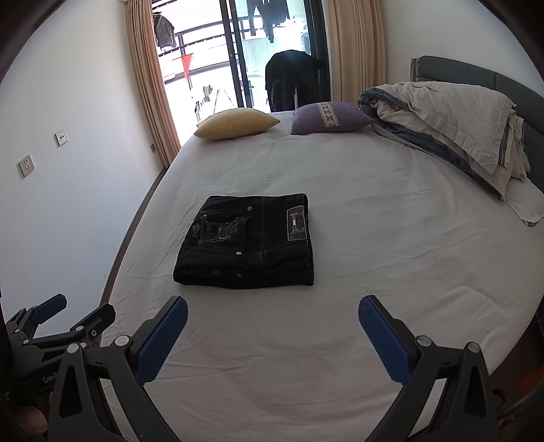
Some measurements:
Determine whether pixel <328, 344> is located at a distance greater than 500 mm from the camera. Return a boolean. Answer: false
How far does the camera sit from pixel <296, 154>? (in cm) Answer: about 74.5 cm
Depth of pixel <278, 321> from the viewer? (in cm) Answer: about 31.1 cm
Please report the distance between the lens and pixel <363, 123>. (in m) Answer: about 0.872 m
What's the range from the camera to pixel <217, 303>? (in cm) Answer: about 34.2 cm
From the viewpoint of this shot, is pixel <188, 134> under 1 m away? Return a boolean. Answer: false
